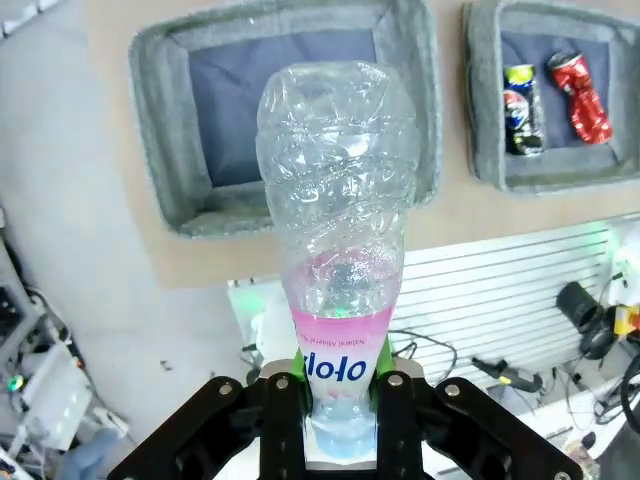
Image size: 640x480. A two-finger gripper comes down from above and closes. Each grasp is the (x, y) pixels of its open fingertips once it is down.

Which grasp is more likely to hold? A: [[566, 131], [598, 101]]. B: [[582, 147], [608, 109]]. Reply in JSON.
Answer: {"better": "A", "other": "off_balance"}

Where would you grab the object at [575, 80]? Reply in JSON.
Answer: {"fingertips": [[557, 123], [597, 92]]}

